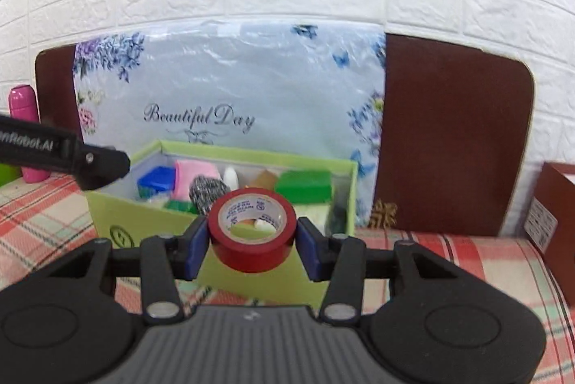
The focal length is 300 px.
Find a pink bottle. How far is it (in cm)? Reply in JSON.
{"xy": [23, 107], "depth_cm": 46.1}
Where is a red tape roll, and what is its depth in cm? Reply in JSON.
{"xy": [249, 256], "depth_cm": 11.6}
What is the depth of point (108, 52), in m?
0.418
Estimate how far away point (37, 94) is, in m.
0.533
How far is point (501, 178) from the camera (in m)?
0.288
